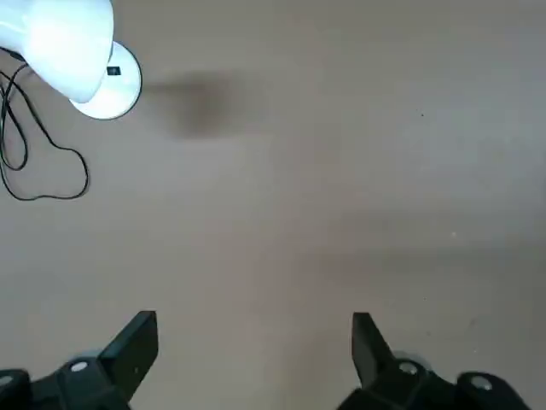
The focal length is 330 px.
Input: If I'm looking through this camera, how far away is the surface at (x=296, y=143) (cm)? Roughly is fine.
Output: Looks like 60 cm.
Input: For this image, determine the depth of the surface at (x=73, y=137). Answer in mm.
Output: 611 mm.
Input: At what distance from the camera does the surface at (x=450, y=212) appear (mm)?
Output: Around 600 mm.
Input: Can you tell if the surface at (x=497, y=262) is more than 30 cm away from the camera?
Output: Yes.
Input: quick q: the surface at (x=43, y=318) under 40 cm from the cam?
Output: No.
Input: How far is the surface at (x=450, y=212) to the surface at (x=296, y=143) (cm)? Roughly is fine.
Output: Close to 31 cm.
